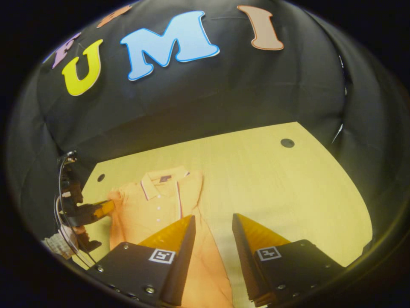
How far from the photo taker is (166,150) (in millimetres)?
610

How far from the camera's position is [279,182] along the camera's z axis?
341 mm

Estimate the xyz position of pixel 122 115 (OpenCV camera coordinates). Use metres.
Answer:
(-0.368, -0.196, 0.516)

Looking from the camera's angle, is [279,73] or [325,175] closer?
[325,175]

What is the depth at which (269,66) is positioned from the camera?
1.304 feet

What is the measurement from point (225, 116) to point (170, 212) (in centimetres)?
46.0

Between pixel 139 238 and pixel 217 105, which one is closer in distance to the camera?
pixel 139 238

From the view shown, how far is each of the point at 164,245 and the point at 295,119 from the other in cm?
71.2

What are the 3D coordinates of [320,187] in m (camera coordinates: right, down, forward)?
(0.324, 0.107, 0.273)

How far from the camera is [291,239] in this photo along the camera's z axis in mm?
203

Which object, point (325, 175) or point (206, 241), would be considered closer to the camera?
point (206, 241)

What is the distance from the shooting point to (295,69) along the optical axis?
1.252ft

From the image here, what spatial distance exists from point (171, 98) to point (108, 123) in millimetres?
348

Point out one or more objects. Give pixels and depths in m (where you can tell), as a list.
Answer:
- table [300,192]: 0.290 m
- shirt [151,205]: 0.371 m
- sleeve [59,244]

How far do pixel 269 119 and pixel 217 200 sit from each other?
46.4 cm

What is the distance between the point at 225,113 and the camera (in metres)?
0.547

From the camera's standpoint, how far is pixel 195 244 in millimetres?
255

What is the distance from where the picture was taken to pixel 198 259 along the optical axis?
0.221m
